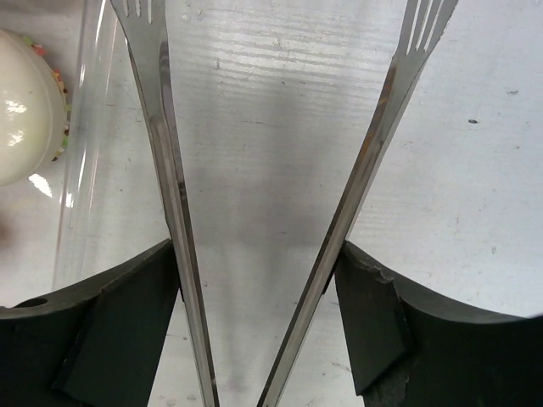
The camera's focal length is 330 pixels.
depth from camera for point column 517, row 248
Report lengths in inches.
Its depth is about 7.3 in.
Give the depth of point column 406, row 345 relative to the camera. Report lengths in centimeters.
Close to 7.1 cm.
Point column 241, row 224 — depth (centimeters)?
18.2 cm or so.
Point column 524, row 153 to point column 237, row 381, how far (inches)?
The distance is about 8.4 in.
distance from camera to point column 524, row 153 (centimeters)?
Depth: 16.8 cm.
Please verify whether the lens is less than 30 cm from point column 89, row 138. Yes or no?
yes
